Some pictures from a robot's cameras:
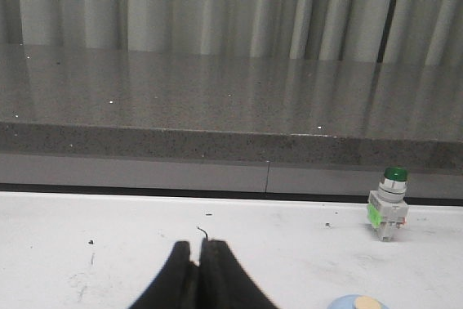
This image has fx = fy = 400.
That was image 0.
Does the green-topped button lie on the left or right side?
Right

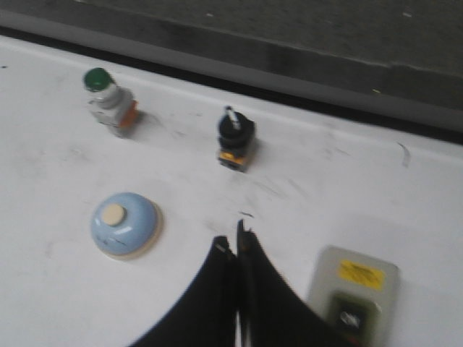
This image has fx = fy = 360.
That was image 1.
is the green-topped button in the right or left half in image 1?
Left

